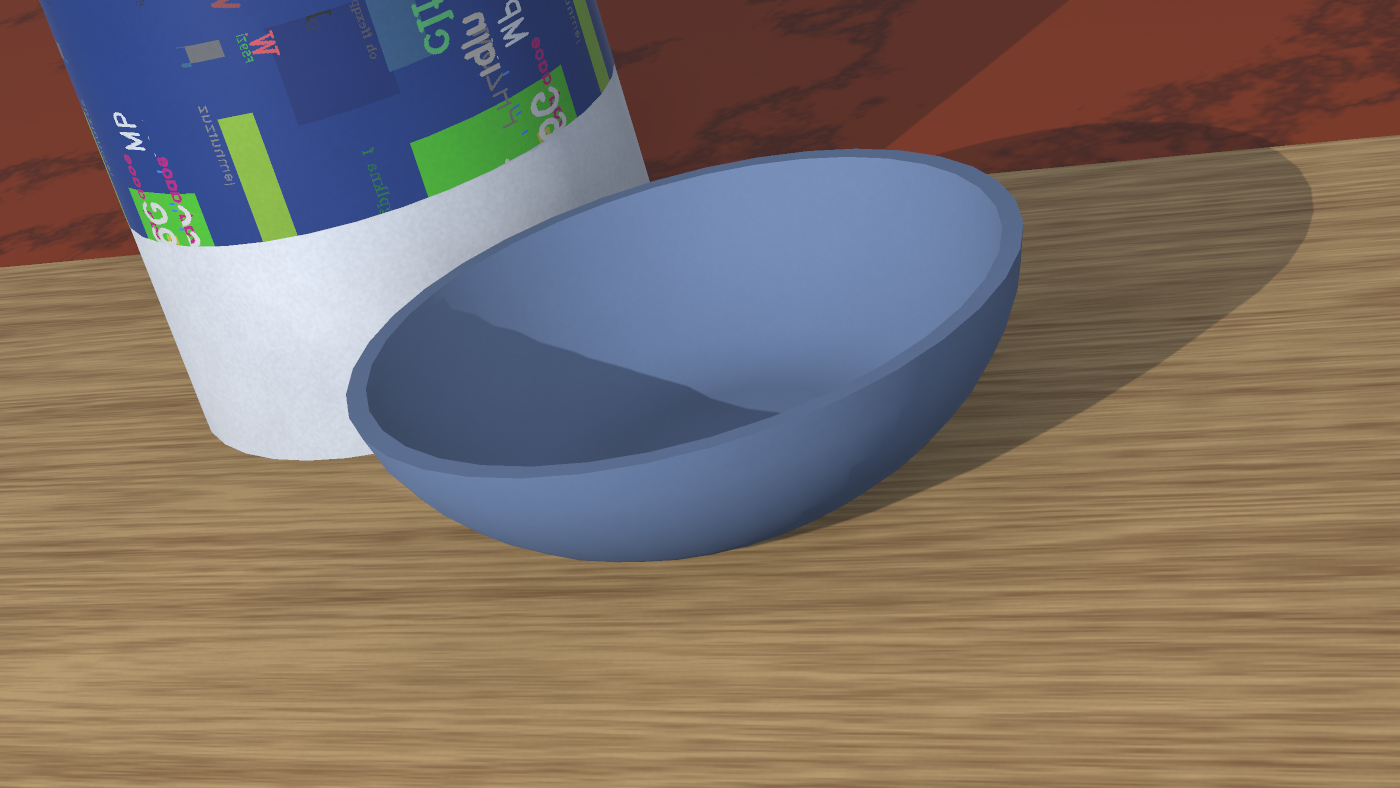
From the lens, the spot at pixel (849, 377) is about 39.1 cm away.
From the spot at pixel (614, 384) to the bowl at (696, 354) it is 1.4 cm.
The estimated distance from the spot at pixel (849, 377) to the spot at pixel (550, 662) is 7.3 cm.
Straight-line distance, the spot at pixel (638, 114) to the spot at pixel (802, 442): 22.8 cm.
